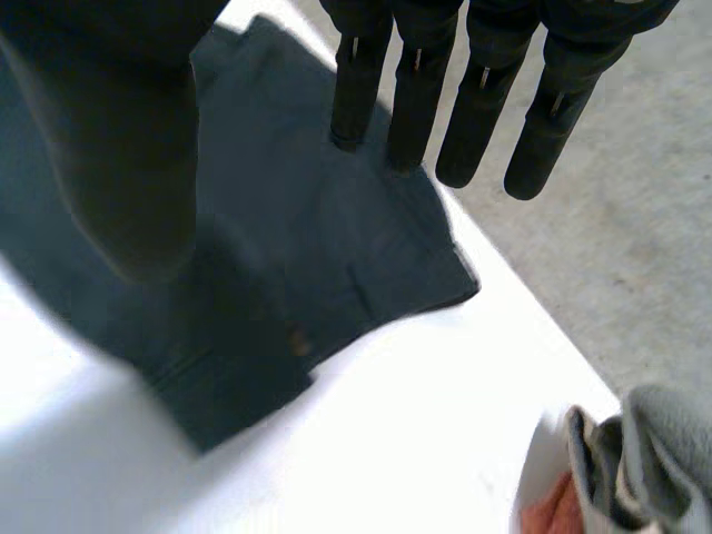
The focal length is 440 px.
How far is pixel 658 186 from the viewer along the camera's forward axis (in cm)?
56.0

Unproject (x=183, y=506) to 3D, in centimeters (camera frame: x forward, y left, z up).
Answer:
(20.2, 7.9, -11.3)

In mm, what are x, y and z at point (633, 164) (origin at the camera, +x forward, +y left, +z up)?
(568, -368, 130)

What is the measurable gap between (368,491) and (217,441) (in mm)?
102

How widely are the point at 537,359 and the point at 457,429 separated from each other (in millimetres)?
229

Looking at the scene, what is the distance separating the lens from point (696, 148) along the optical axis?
1.740 ft

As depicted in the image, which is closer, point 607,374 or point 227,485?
point 227,485

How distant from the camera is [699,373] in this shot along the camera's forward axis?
0.584m

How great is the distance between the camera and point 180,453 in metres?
0.215

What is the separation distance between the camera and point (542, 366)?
536 mm

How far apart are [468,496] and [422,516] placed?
0.180 ft

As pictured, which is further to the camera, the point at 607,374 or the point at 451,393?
the point at 607,374

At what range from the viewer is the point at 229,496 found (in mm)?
217

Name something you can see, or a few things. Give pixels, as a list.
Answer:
- garment (279, 223)

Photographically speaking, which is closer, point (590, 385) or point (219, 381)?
point (219, 381)

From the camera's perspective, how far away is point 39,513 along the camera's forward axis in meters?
0.170

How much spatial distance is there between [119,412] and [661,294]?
0.650m

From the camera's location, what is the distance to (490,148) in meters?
0.660
